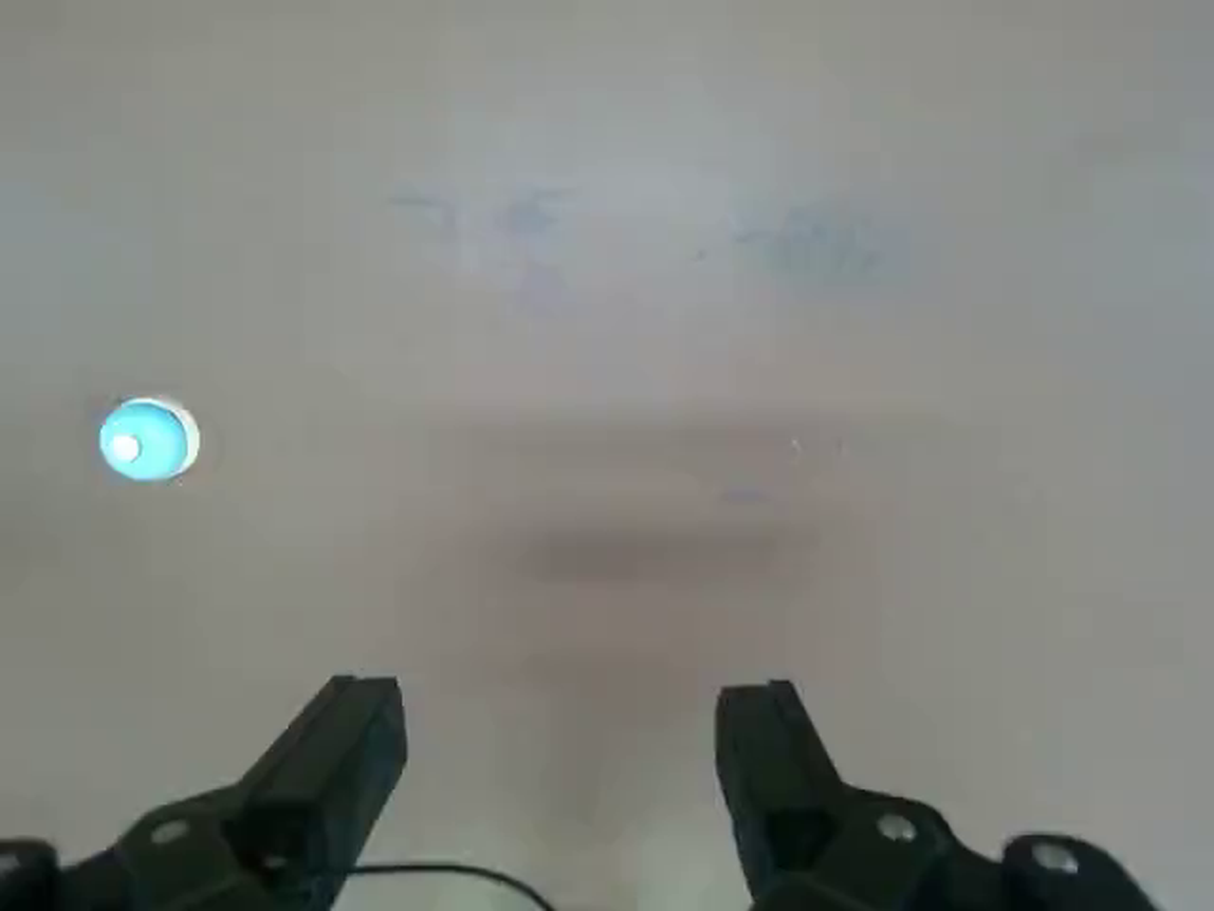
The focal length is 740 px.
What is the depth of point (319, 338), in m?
0.545
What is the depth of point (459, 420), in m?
0.560
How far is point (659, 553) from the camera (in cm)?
58.7
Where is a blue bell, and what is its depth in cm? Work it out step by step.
Location: (147, 437)
Opposite edges: (149, 397), (149, 481)
Apparent size = 481 - 397 = 84 px
Physical size ≈ 6.2 cm
Distance from the camera = focal length * physical size / apparent size = 740 * 6.2 / 84 = 54.6 cm
